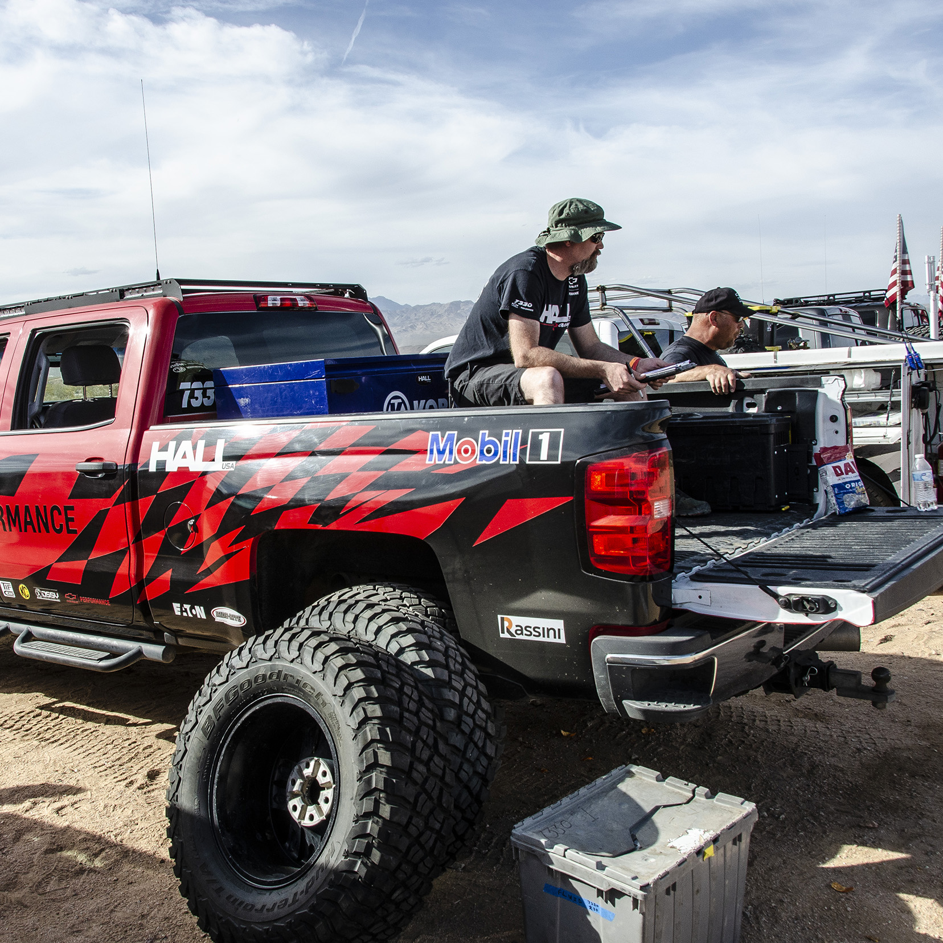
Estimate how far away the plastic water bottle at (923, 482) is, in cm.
444.1
